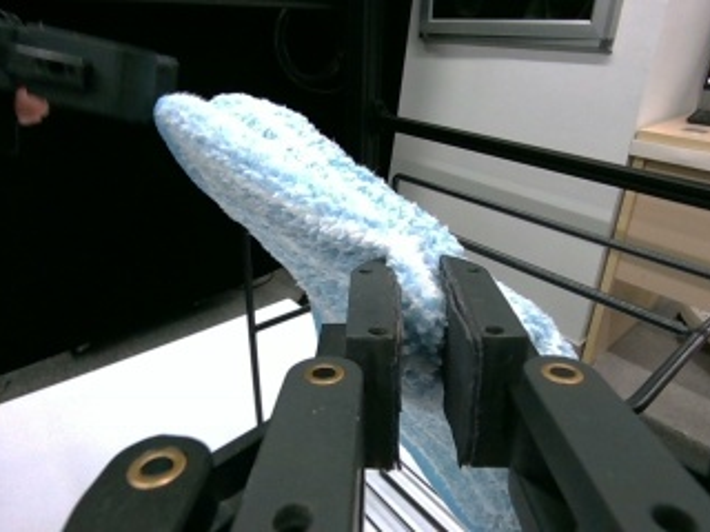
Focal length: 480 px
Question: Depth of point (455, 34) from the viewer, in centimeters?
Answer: 144.7 cm, roughly.

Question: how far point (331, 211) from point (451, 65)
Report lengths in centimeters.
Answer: It's about 154.1 cm.

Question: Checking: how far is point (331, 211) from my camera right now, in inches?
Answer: Estimated at 5.0 in.

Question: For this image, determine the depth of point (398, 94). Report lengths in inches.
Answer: About 55.4 in.

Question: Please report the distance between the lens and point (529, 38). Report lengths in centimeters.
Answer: Close to 129.0 cm.

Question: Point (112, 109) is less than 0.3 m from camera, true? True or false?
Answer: True

